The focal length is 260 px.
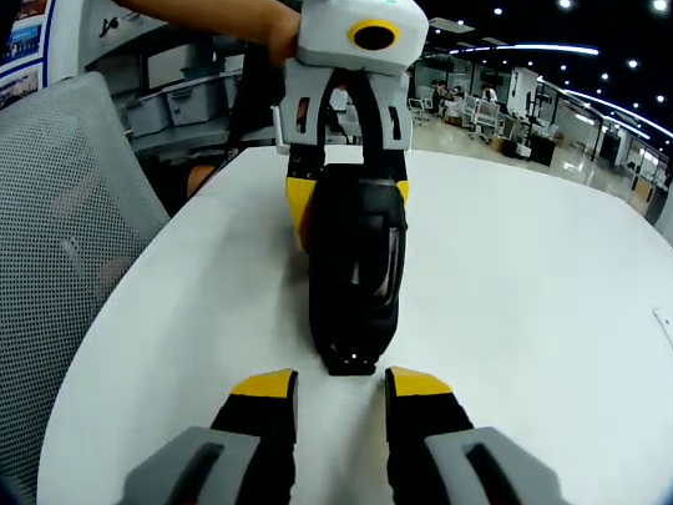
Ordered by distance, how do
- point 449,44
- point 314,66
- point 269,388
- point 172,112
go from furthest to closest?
point 449,44 > point 172,112 > point 314,66 > point 269,388

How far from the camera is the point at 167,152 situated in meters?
0.951

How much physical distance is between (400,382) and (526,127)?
5090mm

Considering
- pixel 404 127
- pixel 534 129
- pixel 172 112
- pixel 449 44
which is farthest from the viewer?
pixel 449 44

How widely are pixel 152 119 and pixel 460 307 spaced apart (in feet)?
5.264

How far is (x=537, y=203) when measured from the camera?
316 millimetres

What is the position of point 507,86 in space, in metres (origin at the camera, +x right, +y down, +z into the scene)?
(3.729, -3.620, 3.997)

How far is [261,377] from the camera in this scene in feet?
0.308

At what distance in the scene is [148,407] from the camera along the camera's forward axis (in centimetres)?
9.8

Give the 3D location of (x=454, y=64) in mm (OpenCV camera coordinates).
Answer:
(2603, -4204, 4340)

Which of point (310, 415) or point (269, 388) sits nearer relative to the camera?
point (269, 388)

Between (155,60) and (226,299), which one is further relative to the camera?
(155,60)

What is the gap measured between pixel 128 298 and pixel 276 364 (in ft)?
0.441

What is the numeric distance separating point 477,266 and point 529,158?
4.858m

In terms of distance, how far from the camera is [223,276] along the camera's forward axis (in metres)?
0.185

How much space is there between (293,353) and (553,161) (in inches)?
217.76

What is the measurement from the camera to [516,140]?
3516 millimetres

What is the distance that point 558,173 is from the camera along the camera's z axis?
9.860 ft

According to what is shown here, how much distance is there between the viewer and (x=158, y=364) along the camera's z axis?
0.120 m

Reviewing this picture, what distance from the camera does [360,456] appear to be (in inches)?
3.64

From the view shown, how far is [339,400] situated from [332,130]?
1.009 meters

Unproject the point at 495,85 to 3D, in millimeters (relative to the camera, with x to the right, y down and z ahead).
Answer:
(3477, -3671, 4147)
